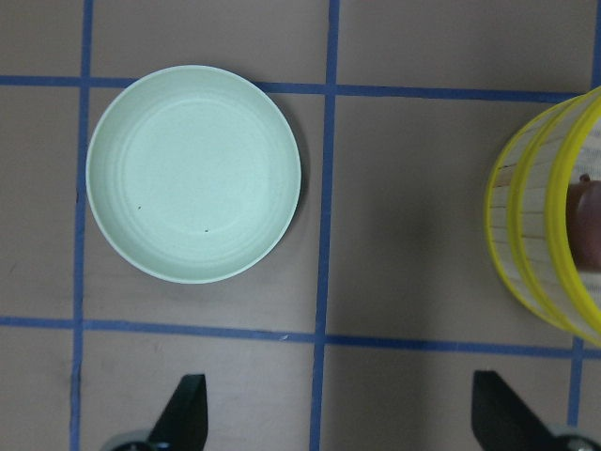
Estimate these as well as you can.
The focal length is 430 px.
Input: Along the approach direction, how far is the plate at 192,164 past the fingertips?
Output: 27.0 cm.
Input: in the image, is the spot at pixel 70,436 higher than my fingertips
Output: No.
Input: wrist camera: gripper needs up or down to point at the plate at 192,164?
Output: Up.
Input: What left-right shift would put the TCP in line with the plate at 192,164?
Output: Left 11.9 cm.
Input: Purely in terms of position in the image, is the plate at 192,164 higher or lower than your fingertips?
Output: Higher.
